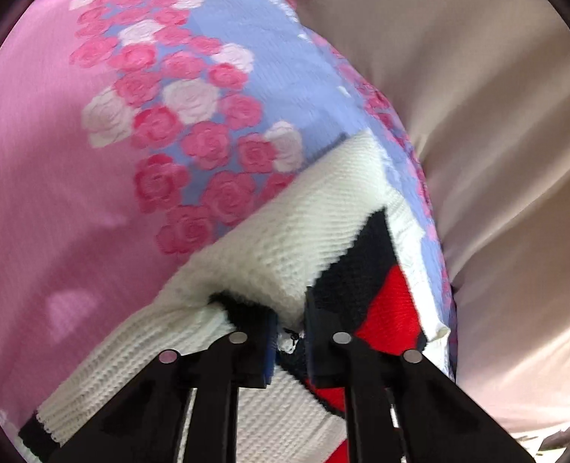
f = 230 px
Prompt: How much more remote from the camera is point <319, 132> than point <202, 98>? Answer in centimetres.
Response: 6.1

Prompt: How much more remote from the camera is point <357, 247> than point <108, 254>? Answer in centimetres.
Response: 5.6

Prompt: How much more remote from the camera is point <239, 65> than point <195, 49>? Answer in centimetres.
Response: 2.2

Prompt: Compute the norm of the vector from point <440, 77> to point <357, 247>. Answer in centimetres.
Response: 29.2

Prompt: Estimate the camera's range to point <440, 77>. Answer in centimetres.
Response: 21.5

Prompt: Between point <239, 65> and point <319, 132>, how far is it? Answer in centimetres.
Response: 9.7

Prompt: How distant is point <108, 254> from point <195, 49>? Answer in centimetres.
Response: 16.9

